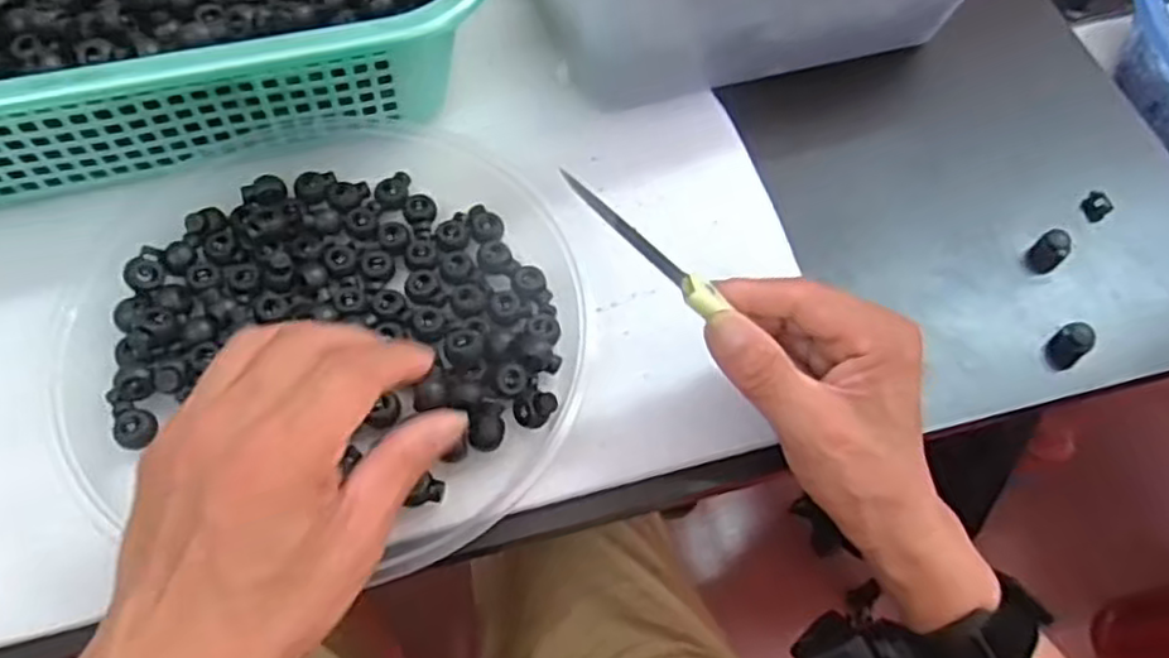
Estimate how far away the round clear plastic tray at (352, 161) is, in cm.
40.8
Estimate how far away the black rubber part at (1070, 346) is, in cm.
44.2
